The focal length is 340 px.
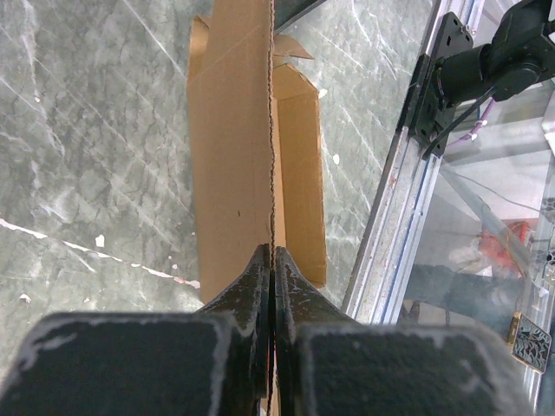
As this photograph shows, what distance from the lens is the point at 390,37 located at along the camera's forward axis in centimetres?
41.9

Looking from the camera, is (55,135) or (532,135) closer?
(55,135)

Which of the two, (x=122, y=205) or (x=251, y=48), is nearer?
(x=251, y=48)

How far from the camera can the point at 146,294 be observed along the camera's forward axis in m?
0.269

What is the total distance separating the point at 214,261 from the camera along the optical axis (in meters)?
0.246

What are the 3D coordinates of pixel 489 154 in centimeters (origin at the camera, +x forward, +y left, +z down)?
(56.5, -35.7, -9.3)

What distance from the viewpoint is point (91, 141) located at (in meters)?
0.246

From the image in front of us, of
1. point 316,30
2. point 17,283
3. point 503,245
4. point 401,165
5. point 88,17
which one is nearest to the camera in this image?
point 17,283

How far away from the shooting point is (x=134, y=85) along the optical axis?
10.29 inches

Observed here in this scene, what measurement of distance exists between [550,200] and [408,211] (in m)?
0.483

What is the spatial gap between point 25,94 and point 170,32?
0.384ft

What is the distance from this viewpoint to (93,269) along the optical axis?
9.77 inches

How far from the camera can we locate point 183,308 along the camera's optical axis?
285 millimetres

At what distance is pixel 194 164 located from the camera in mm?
277

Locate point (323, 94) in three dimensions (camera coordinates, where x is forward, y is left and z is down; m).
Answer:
(0.362, -0.049, -0.124)

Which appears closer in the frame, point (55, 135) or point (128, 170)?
point (55, 135)

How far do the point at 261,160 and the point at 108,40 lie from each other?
7.08 inches

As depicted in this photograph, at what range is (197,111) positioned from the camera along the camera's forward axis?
0.260 metres

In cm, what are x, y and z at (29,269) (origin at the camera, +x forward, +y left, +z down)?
(22.8, 16.7, 4.0)

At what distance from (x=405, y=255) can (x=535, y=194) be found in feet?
1.398

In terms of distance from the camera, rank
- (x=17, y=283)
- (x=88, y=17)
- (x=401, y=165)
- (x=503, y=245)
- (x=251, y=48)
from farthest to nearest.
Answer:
1. (x=503, y=245)
2. (x=401, y=165)
3. (x=88, y=17)
4. (x=17, y=283)
5. (x=251, y=48)

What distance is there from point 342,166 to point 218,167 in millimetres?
191

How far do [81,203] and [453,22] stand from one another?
51.8 centimetres
